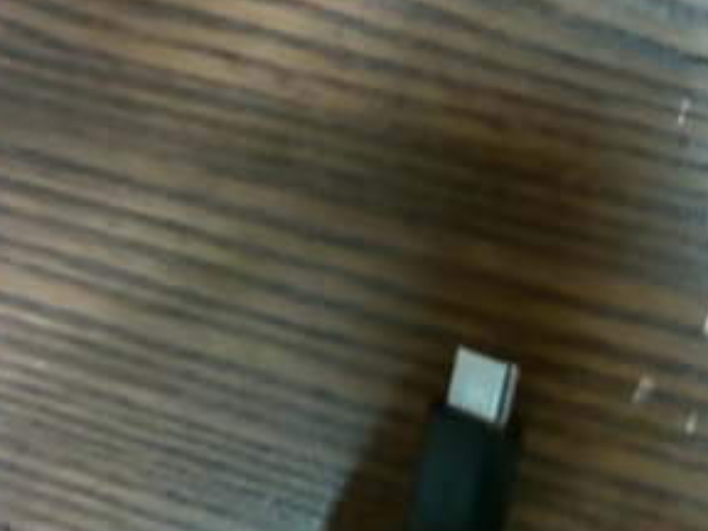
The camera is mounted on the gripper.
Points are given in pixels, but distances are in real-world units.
**Compute the norm of the vector from the spot at x=156, y=399 to the spot at x=92, y=43. Reply in plain English.**
I get 4.3 cm.

**Please tell me the depth of the spot at x=637, y=99 as seen from the camera. Reply in plain English.**
It's about 8.5 cm away.

**How far does the camera sit from the spot at x=588, y=463? Reply in plain English.**
Estimated at 9.0 cm.

